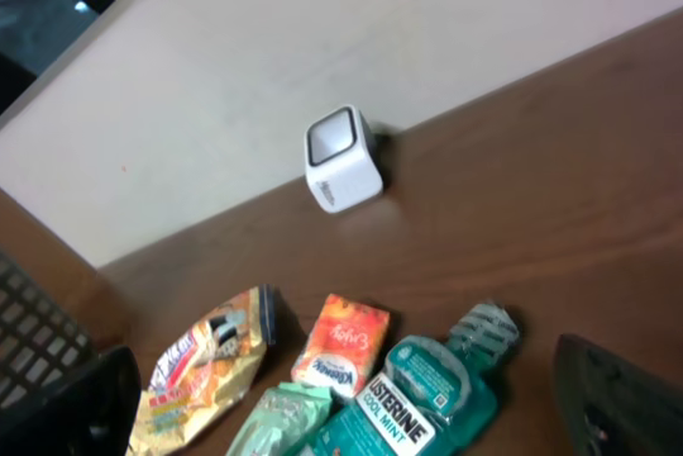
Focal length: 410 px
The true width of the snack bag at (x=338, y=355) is 5.2 centimeters.
